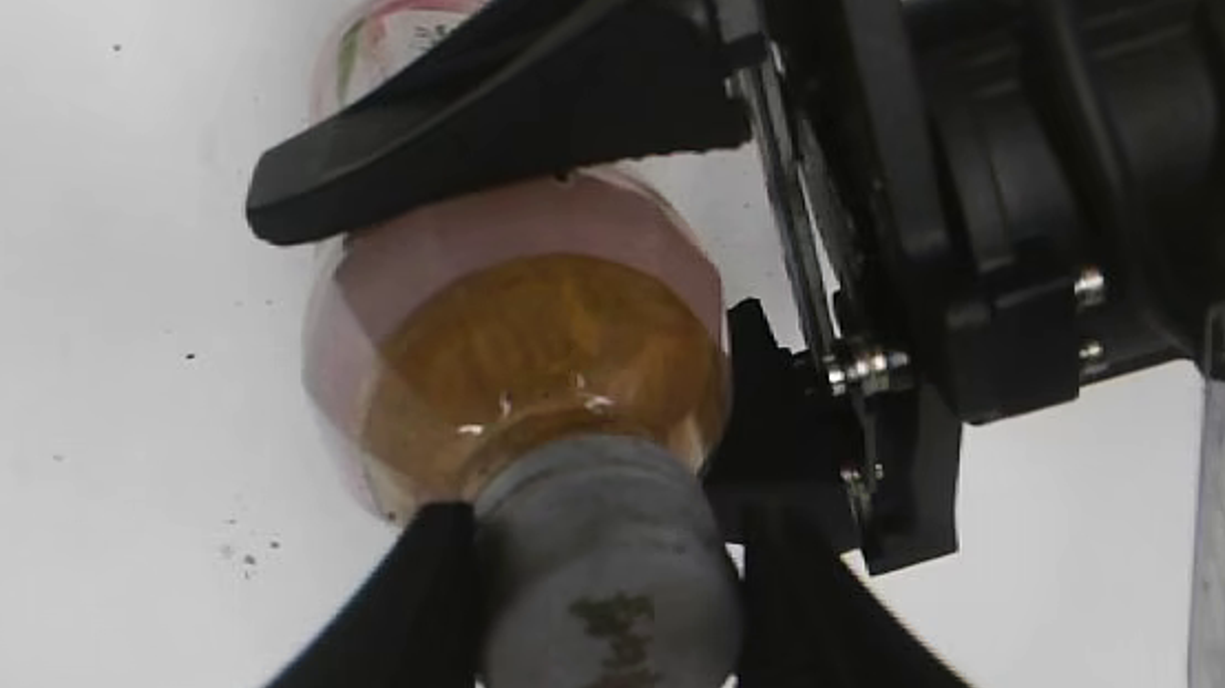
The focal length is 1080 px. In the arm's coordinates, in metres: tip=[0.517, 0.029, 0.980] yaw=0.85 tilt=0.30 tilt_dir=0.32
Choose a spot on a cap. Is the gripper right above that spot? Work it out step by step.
Cap: pixel (609, 627)
Going straight down, the gripper lands at: (614, 591)
Gap right in the picture ≈ -0.004 m
Gap up in the picture ≈ 0.006 m (as if seen from straight overhead; perspective puts the point's pixel below the landing spot)
Picture right, in the arm's axes = (cos(yaw), sin(yaw)) = (cos(0.85), sin(0.85)) = (0.660, 0.751)
Picture up, in the arm's axes = (-sin(yaw), cos(yaw)) = (-0.751, 0.660)
Move = gap right · picture right + gap up · picture up = -0.004 · (0.660, 0.751) + 0.006 · (-0.751, 0.660) = (-0.007, 0.001) m
New position = tip + move = (0.517, 0.029) + (-0.007, 0.001) = (0.510, 0.030) m
Length of the move = √((-0.007)² + 0.001²) = 0.007 m
Lined up (within 0.02 m)? 0.007 < 0.02, so yes
